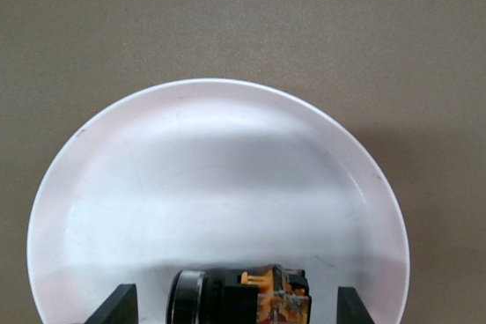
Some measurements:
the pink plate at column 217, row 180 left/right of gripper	left
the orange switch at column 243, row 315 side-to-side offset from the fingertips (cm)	0.2 right
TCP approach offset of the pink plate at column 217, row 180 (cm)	1.6
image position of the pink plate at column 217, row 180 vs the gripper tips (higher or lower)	higher
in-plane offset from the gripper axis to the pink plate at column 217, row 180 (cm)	1.2 left / 5.4 up
